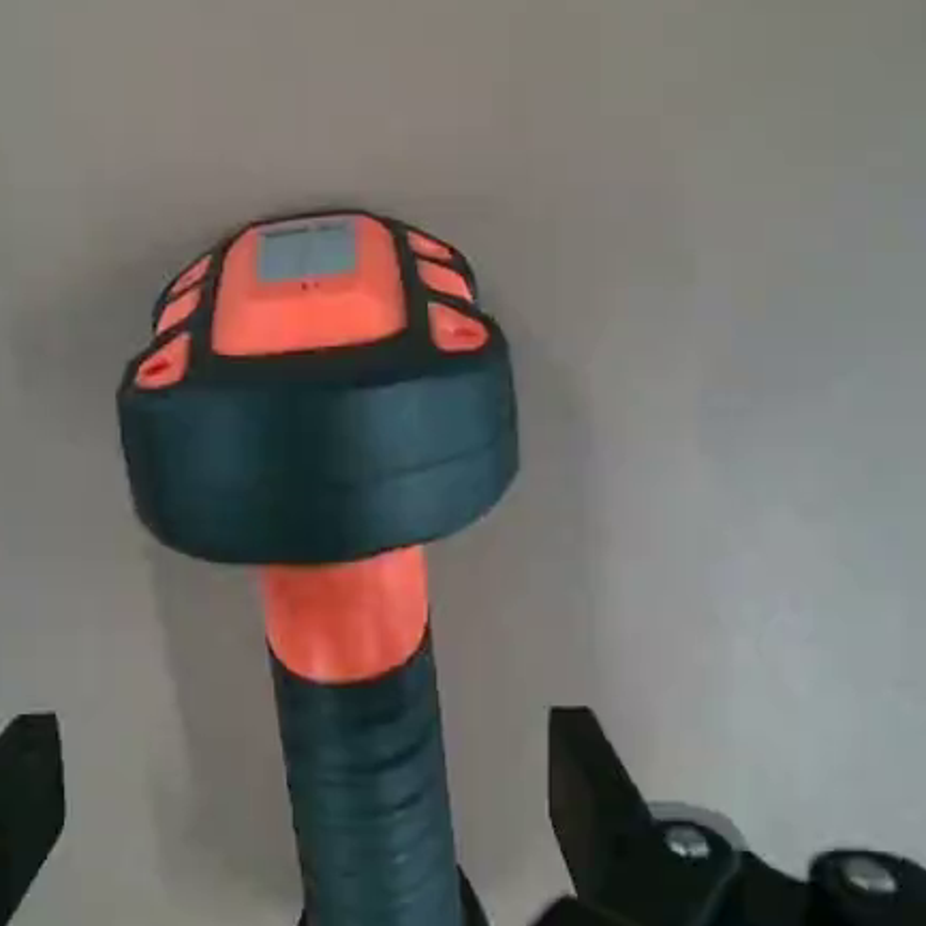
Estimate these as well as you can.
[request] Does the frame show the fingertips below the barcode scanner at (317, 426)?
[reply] yes
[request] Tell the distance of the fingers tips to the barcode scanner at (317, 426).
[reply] 6.3 cm
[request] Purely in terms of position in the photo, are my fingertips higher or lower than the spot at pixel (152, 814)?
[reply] higher
